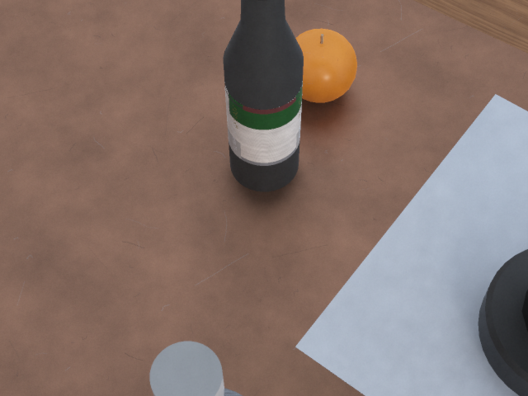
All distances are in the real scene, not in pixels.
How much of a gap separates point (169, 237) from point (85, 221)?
7.3 cm

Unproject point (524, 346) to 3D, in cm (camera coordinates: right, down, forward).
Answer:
(19.0, 10.9, 66.2)

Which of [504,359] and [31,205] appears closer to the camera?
[504,359]

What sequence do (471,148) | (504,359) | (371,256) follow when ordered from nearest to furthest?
(504,359), (371,256), (471,148)

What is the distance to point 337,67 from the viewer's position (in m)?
0.78

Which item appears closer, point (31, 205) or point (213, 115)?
point (31, 205)

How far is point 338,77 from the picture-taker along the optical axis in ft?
2.57

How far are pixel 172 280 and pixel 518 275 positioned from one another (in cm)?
27.2

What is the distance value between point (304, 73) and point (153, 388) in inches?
18.12

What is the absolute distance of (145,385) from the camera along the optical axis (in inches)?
26.96

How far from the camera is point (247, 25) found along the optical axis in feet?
2.06

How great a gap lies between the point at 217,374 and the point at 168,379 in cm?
2.0

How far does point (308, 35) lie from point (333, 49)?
0.03 meters

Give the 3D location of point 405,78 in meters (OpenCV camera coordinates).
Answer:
(0.131, -0.111, 0.841)

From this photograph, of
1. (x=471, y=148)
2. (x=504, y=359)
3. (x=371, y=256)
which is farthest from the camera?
(x=471, y=148)

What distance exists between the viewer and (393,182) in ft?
2.56

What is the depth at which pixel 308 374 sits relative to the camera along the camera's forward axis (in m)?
0.69

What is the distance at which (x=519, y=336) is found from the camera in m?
0.67

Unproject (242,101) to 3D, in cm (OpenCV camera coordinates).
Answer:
(-1.6, -7.2, 67.7)

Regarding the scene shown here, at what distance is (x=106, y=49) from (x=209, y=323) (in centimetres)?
30.2

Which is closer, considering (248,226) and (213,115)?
(248,226)

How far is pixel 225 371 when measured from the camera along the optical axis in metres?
0.69

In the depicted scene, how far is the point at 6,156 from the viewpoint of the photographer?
2.615 feet
